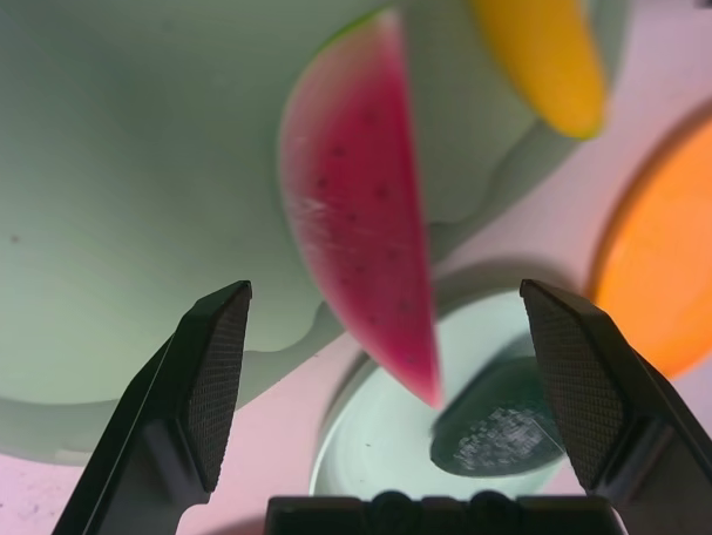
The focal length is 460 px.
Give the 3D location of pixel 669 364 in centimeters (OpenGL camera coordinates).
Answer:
(21.8, -6.7, -32.1)

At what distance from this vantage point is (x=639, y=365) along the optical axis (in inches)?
3.41

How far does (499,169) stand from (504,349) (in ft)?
0.331

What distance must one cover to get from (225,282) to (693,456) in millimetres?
153

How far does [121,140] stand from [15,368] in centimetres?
9.2

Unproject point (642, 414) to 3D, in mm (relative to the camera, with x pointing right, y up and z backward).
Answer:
(47, -24, -76)

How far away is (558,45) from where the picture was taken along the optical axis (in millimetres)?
176

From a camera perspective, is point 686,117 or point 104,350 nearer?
point 104,350

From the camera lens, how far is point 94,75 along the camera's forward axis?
0.452 ft

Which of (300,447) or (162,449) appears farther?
(300,447)

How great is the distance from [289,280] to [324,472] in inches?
4.29

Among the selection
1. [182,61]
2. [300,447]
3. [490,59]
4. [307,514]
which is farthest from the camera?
[300,447]

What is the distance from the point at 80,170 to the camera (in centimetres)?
14.6

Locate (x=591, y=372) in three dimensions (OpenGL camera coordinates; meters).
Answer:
(0.046, -0.021, -0.091)

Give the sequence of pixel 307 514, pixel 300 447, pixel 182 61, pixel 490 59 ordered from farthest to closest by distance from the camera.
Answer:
pixel 300 447
pixel 490 59
pixel 182 61
pixel 307 514

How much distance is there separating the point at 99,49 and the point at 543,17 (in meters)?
0.153

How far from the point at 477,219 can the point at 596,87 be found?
72mm

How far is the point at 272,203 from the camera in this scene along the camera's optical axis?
0.176m

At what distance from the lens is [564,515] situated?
6.2 cm

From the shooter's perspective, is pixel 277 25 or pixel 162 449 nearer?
pixel 162 449

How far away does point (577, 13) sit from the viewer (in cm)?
17.5

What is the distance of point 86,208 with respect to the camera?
15.1cm

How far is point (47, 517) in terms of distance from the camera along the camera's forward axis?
0.189 metres
